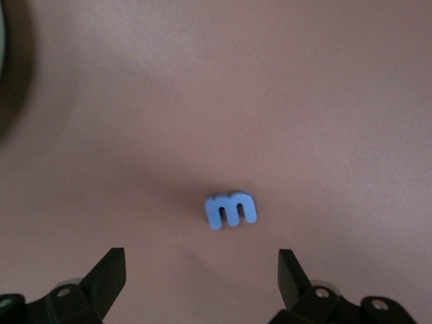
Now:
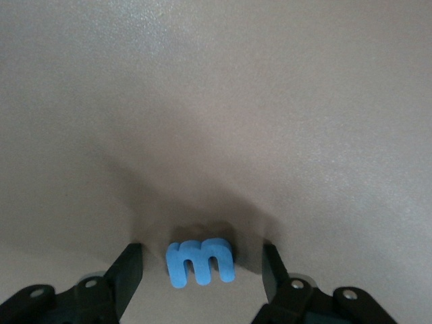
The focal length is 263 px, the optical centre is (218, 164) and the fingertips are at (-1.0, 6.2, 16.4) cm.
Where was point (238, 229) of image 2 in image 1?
[256, 183]
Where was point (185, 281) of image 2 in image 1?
[220, 224]
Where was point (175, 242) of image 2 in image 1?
[211, 195]
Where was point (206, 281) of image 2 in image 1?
[235, 222]
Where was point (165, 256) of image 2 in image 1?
[204, 205]
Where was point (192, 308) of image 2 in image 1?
[226, 244]
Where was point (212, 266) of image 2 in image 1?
[239, 210]
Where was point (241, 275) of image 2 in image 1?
[261, 217]
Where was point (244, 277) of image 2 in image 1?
[263, 218]
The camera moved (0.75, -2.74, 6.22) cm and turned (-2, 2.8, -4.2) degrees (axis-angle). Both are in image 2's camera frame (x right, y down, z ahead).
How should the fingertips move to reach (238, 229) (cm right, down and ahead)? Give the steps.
Same point in image 1: (256, 183)
Lens distortion: small
Without the rotation = (256, 183) rotated by (2, -2.8, 4.2) degrees = (242, 176)
Parallax in y = 176 - 229 = -53 px
Pixels from centre = 176 - 164 = 12 px
Depth = (focal length * move down - pixels from centre * move ahead) / parallax = (263 * (-2.74) - 12 * 6.22) / (-53) = (-720.62 - 74.64) / (-53) = -795.26 / (-53) = 15.0 cm
Right of the camera = (x - centre x) * depth / focal length = (238 - 218) * 15.0 / 263 = 1.1 cm
Down from the camera = (y - centre y) * depth / focal length = (229 - 164) * 15.0 / 263 = 3.7 cm
Offset = (right, down, depth) - fingertips = (1.1, 3.7, 15.0) - (-1.0, 6.2, 16.4) = (2.1, -2.5, -1.4) cm
Would closing now pinch that exact spot? no
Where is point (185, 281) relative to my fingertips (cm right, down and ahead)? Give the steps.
Same point in image 1: (220, 224)
Lens distortion: small
Without the rotation = (220, 224) rotated by (2, -2.8, 4.2) degrees = (203, 214)
Parallax in y = 214 - 281 = -67 px
Pixels from centre = 214 - 164 = 50 px
Depth = (focal length * move down - pixels from centre * move ahead) / parallax = (263 * (-2.74) - 50 * 6.22) / (-67) = (-720.62 - 311) / (-67) = -1031.62 / (-67) = 15.4 cm
Right of the camera = (x - centre x) * depth / focal length = (185 - 218) * 15.4 / 263 = -1.9 cm
Down from the camera = (y - centre y) * depth / focal length = (281 - 164) * 15.4 / 263 = 6.9 cm
Offset = (right, down, depth) - fingertips = (-1.9, 6.9, 15.4) - (-1.0, 6.2, 16.4) = (-0.9, 0.7, -1.0) cm
Would closing now pinch that exact spot? yes
